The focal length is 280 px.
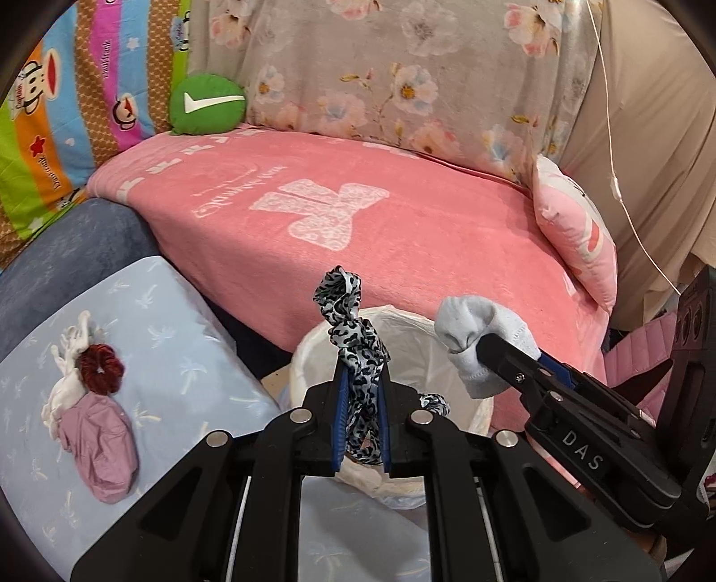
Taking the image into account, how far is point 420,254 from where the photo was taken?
1.502 feet

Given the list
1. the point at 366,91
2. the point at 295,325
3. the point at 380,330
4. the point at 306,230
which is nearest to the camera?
the point at 380,330

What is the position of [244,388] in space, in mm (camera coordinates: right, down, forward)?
(-140, 110, 285)

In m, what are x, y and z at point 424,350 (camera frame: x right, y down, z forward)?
(0.091, 0.085, 0.400)

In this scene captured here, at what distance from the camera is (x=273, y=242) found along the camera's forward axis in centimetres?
41.9

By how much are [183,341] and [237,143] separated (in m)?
0.76

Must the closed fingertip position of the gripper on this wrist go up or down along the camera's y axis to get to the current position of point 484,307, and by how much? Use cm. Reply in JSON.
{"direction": "up", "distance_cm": 2.7}

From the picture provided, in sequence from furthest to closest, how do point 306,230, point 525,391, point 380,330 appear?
point 306,230 > point 380,330 > point 525,391

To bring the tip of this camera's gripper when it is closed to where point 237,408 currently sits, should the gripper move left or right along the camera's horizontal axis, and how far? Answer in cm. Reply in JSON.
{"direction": "left", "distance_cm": 14.1}

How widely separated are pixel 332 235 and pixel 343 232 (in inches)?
0.87

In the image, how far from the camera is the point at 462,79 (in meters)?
0.61

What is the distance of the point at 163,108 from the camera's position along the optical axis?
705 mm

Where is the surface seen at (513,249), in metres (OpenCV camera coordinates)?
(0.319, -0.094, 0.521)

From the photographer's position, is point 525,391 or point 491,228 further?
point 491,228

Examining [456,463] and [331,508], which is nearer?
[456,463]

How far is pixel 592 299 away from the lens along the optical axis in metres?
0.59

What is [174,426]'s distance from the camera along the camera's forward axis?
0.23m

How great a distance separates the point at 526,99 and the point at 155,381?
42.57 inches

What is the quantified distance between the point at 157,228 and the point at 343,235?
467mm

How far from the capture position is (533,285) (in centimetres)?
45.2

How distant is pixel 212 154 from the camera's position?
2.198 ft

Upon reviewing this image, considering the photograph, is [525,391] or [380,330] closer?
[525,391]

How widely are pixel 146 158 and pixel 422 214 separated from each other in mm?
908

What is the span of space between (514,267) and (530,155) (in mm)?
511

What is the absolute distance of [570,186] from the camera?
1.759 ft

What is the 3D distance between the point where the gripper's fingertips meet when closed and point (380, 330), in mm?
271

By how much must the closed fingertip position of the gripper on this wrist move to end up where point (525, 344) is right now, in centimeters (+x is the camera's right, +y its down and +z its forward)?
(9.6, -0.5, 1.1)
